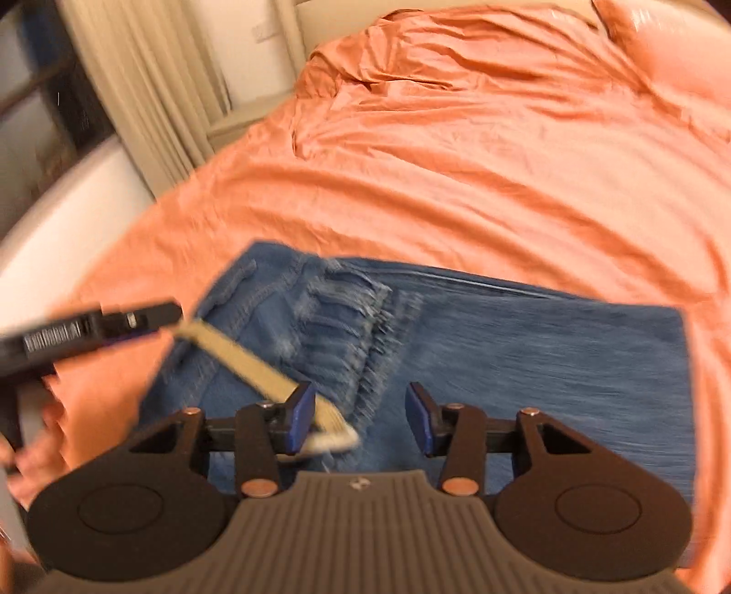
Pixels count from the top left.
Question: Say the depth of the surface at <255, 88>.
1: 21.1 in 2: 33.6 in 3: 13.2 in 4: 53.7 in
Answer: 4: 53.7 in

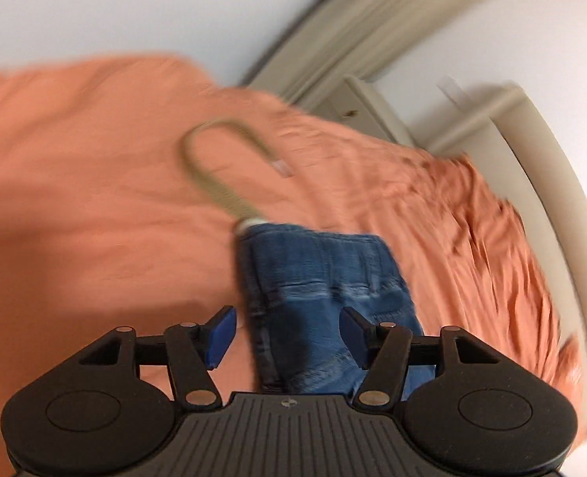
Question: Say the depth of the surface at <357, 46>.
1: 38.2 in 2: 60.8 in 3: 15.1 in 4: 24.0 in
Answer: 1: 38.2 in

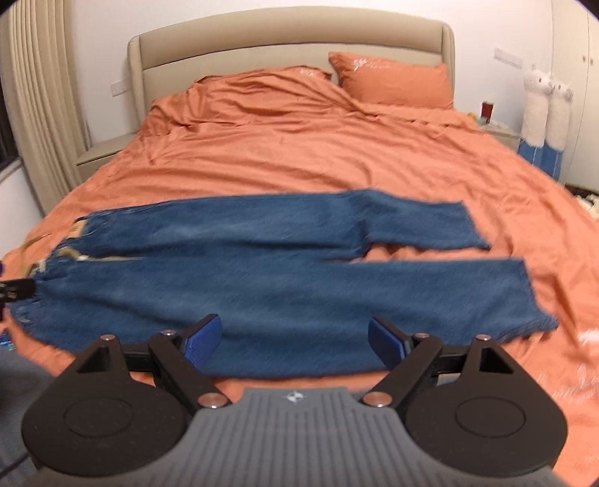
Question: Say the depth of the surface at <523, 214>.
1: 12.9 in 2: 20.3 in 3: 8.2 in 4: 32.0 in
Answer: 2: 20.3 in

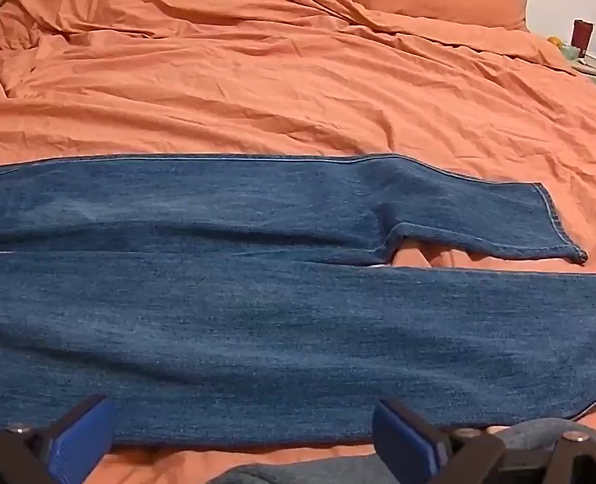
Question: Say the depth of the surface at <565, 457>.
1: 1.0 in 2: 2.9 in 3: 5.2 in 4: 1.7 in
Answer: 2: 2.9 in

